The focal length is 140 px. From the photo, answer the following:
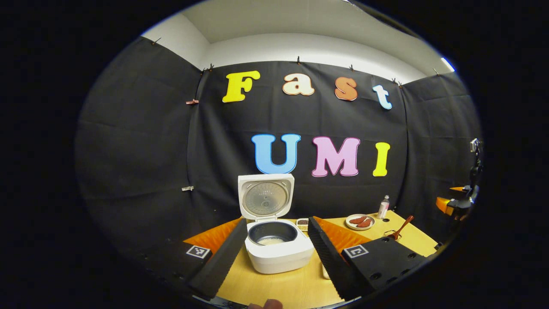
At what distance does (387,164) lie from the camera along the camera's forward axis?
33.82 inches

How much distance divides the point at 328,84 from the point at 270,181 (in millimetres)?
920

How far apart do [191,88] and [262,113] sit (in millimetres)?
676

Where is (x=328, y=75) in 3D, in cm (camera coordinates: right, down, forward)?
(42.9, -73.1, 84.3)

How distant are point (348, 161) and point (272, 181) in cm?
64.1

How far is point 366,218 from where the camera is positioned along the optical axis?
2.313 ft

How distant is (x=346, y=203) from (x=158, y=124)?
1451mm

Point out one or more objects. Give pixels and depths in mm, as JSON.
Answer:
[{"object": "white rice cooker", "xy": [279, 255], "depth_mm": 305}]

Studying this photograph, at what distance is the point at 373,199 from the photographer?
34.06 inches

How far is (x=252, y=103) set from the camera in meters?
0.915

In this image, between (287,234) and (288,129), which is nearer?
(287,234)

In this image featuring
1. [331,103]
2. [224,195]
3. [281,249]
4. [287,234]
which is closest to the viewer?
[281,249]

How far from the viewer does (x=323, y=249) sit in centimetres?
8.3

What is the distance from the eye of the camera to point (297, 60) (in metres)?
0.869

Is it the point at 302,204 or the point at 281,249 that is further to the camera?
the point at 302,204

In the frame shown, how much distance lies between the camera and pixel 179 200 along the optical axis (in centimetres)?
77.1

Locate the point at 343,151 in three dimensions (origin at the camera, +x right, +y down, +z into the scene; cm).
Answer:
(48.9, -4.3, 88.7)

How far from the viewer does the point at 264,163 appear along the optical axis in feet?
3.055
